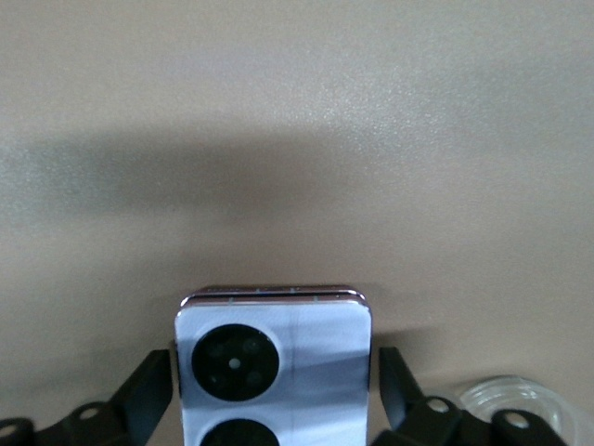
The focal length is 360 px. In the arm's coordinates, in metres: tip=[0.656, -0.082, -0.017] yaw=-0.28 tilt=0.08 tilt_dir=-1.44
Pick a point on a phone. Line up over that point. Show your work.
Phone: pixel (274, 375)
Going straight down, the gripper lands at: (275, 355)
Error right in the picture ≈ 0.000 m
Error up in the picture ≈ 0.007 m (as if seen from straight overhead; perspective puts the point's pixel below the landing spot)
Picture right, in the arm's axes = (cos(yaw), sin(yaw)) = (cos(-0.28), sin(-0.28)) = (0.961, -0.276)
Picture up, in the arm's axes = (-sin(yaw), cos(yaw)) = (0.276, 0.961)
Move = error right × picture right + error up × picture up = 0.000 × (0.961, -0.276) + 0.007 × (0.276, 0.961) = (0.002, 0.007) m
Target = tip + move = (0.656, -0.082) + (0.002, 0.007) = (0.658, -0.075) m
Length of the move = √(0.002² + 0.007²) = 0.007 m
Lined up before the move (within 0.02 m)? 0.007 < 0.02, so yes
